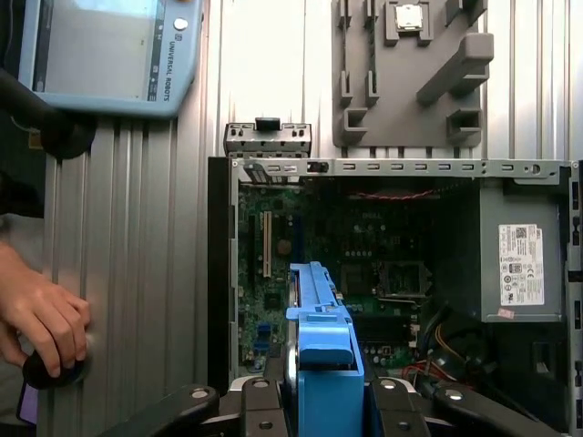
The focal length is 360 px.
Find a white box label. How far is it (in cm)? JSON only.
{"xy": [519, 240], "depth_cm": 34.4}
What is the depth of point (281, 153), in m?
0.374
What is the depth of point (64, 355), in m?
0.443
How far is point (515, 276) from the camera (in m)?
0.343
